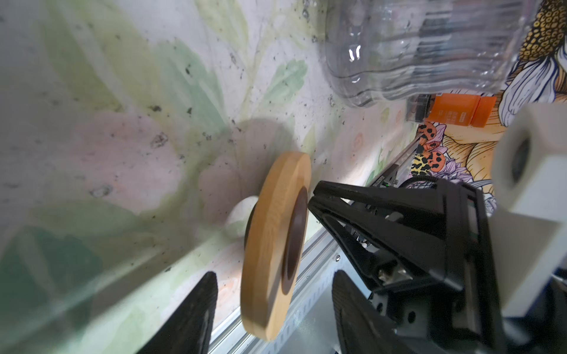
<question>Check the photo: how much farther is point [470, 120] than point [429, 259] in mm?</question>
<answer>Point [470, 120] is 253 millimeters farther back.</answer>
<question>Give me the depth of point [244, 307]. (in mm)</question>
<answer>Around 84 millimeters.</answer>
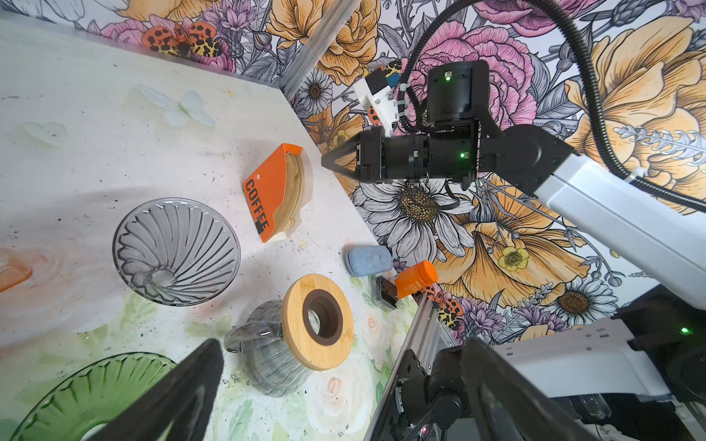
<question>Give me the depth of point [361, 253]. (in mm)</question>
<answer>Around 544 millimeters.</answer>
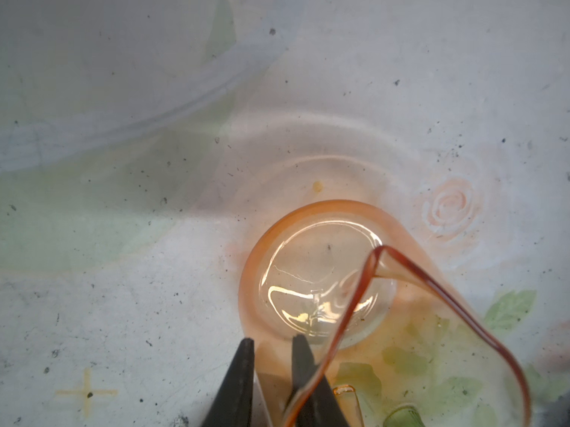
<question>Give me the depth of point [476, 153]. (in mm)</question>
<answer>Around 161 millimeters.</answer>
